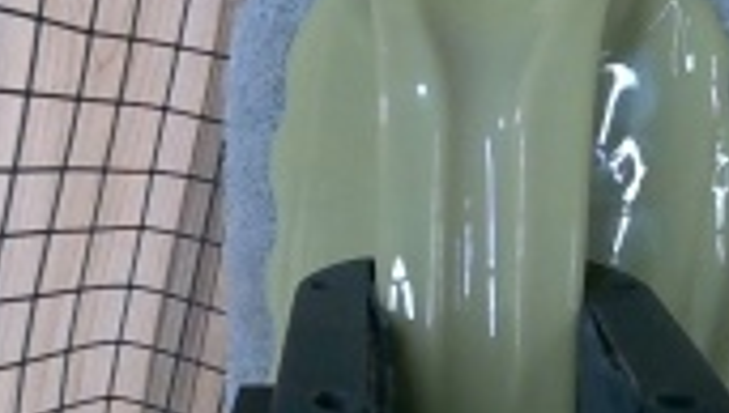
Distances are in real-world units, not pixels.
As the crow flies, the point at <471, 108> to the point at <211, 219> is 121 mm.
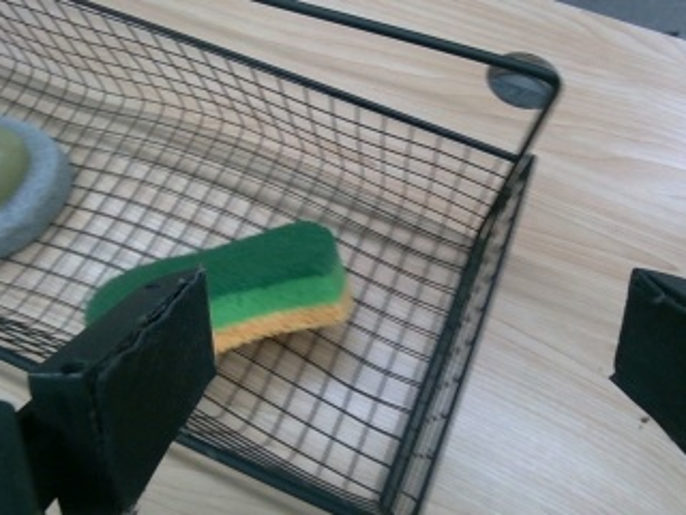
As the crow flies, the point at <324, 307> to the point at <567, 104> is 221 mm.
